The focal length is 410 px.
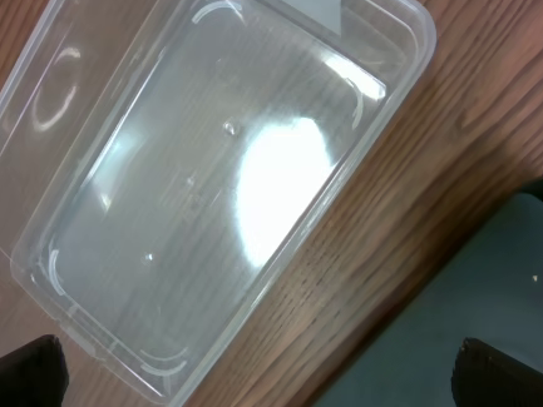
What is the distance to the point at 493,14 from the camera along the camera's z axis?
0.267 meters

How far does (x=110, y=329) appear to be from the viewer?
1.087 ft

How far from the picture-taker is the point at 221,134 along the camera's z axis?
30.4cm

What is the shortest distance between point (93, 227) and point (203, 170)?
107 millimetres

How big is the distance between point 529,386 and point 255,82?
0.262 meters

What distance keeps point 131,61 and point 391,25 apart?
0.195 meters

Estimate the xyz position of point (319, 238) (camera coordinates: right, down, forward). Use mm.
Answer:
(34, 26, 297)

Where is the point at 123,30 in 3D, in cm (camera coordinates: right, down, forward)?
(-11.6, -13.6, 31.7)

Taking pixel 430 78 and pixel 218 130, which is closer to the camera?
pixel 430 78

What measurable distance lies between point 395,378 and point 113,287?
22.8 cm

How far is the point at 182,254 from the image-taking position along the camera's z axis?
0.315 m

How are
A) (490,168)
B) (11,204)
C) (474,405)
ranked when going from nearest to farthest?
1. (474,405)
2. (490,168)
3. (11,204)

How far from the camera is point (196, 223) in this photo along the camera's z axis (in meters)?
0.311

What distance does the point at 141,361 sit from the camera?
32.8 centimetres

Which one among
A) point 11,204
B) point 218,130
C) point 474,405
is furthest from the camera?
point 11,204

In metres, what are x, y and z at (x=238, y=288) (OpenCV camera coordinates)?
(-0.025, 0.065, 0.307)

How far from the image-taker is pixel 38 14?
335 millimetres

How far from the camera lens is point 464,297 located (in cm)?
27.8

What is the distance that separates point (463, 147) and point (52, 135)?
0.317m

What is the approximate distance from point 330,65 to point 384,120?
0.176 feet

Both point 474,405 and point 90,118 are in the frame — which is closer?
point 474,405

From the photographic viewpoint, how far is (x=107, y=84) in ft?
1.054

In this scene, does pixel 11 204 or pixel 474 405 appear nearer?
pixel 474 405
